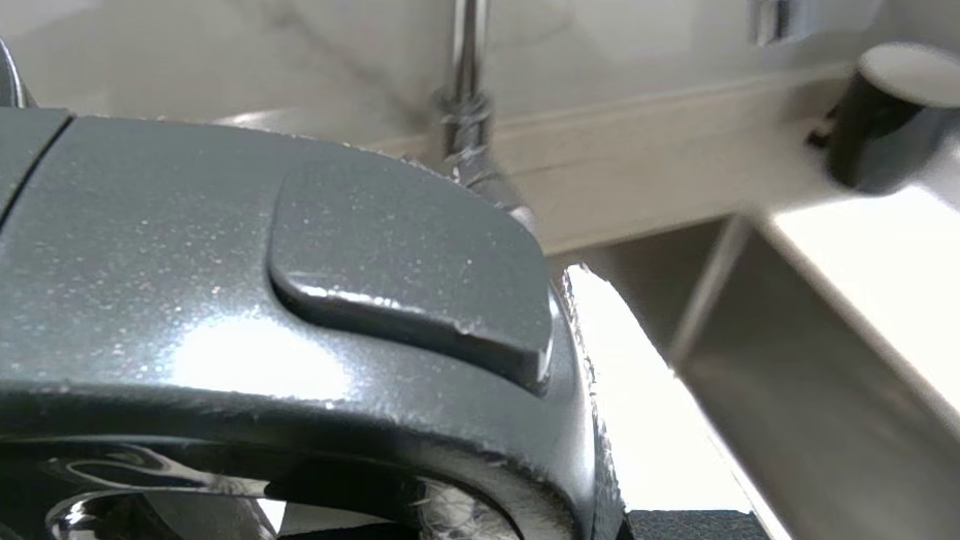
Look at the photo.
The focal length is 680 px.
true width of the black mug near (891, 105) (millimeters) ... 87
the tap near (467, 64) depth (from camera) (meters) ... 0.419
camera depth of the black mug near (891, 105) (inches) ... 20.1
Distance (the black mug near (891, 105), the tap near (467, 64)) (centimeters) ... 34.3
